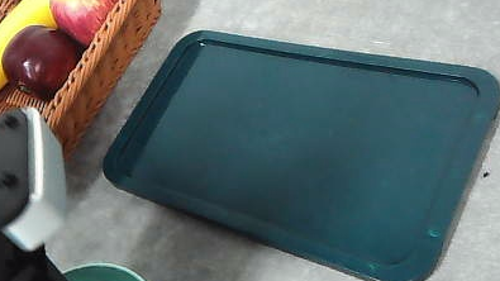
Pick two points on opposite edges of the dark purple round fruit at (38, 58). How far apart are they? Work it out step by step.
Actual size ≈ 6.2 cm
Edge pixels: (19, 89), (57, 31)
Size in the image = √((57 − 19)² + (89 − 31)²) = 69 px
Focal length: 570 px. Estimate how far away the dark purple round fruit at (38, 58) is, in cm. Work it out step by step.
Depth = focal length × actual size / size in the image = 570 × 6.2 / 69 = 51.2 cm
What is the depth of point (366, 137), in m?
0.391
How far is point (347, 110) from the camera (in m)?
0.409
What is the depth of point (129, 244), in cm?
42.8
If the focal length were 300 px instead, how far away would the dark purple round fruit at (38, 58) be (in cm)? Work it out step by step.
Depth = focal length × actual size / size in the image = 300 × 6.2 / 69 = 27.0 cm
